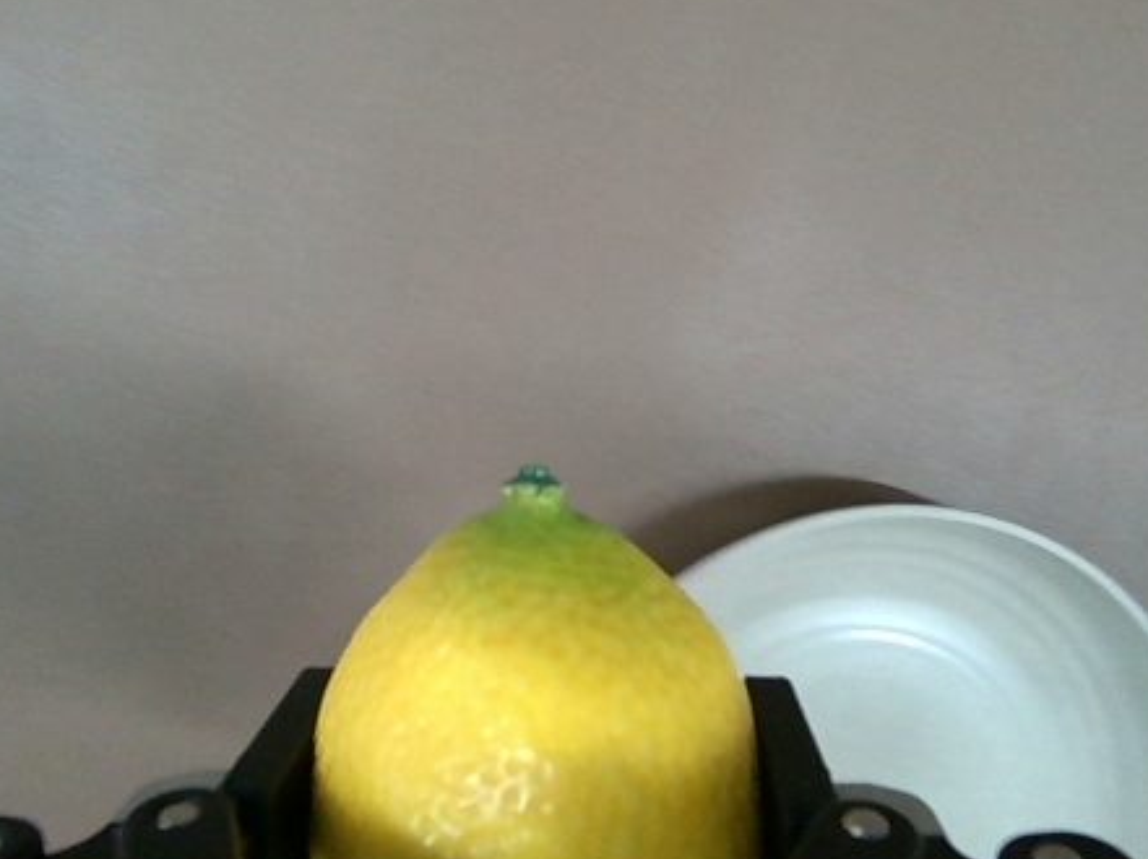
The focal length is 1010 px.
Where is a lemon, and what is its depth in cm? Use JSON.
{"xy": [534, 779], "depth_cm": 11.2}
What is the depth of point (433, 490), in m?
0.26
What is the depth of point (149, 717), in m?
0.25
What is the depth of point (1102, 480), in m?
0.29
